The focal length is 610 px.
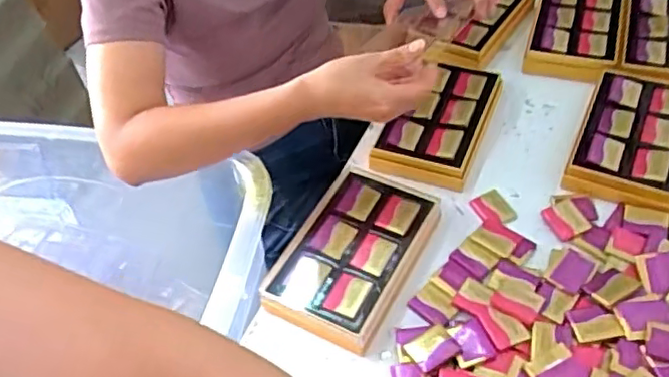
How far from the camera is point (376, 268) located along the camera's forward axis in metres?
0.561

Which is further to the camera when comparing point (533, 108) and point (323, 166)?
point (323, 166)

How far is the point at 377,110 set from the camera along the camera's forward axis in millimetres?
551

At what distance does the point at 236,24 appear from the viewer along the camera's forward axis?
73.6 cm

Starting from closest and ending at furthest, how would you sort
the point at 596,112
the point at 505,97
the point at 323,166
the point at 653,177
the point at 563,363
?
the point at 563,363
the point at 653,177
the point at 596,112
the point at 505,97
the point at 323,166

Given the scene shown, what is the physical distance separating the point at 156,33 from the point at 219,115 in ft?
0.491

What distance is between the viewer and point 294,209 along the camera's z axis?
87.2 cm

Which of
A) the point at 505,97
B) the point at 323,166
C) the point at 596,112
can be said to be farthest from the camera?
the point at 323,166

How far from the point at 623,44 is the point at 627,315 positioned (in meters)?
0.369

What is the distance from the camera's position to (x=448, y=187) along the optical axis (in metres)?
0.646

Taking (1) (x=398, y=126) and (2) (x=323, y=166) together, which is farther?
(2) (x=323, y=166)

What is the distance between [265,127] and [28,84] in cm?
126.0

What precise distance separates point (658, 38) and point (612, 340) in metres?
0.411

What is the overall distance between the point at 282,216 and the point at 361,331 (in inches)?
14.44

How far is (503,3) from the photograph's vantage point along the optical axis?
0.822m

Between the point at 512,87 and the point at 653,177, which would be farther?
the point at 512,87

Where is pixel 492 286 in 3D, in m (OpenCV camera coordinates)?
(0.145, 0.089, 0.560)

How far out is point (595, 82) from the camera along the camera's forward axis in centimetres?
71.6

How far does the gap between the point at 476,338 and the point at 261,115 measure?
0.278 meters

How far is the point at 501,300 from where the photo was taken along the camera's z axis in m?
0.546

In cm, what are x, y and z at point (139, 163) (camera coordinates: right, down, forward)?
(-20.0, -2.5, 62.8)

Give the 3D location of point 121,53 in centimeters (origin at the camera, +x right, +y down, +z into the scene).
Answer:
(-21.9, -13.8, 62.8)

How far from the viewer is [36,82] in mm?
1602
